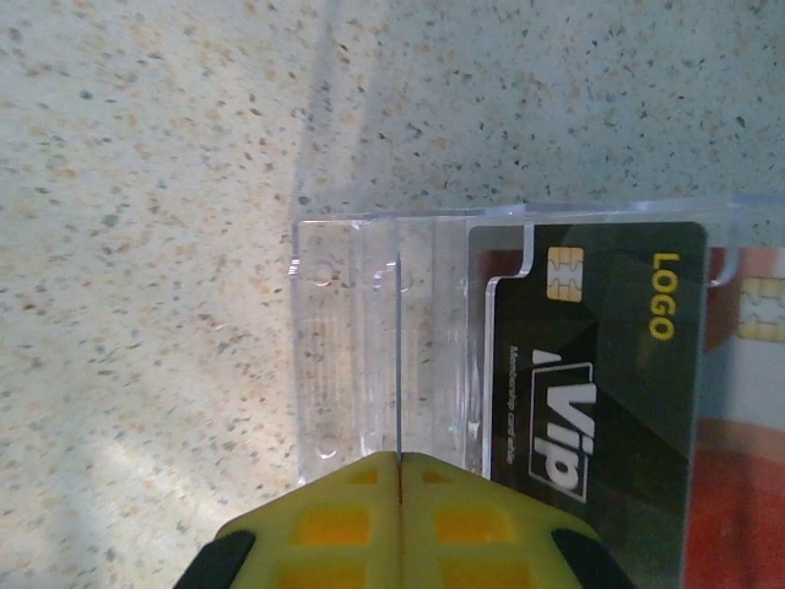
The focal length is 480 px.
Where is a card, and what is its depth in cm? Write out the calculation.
Location: (595, 331)
Edge pixels: (486, 406), (694, 406)
Size in pixels = 694 - 486 = 208 px
Real size ≈ 4.4 cm
Depth = focal length * real size / size in pixels = 480 * 4.4 / 208 = 10.2 cm
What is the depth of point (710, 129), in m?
0.171
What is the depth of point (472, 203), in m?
0.166
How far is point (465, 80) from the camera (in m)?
0.161
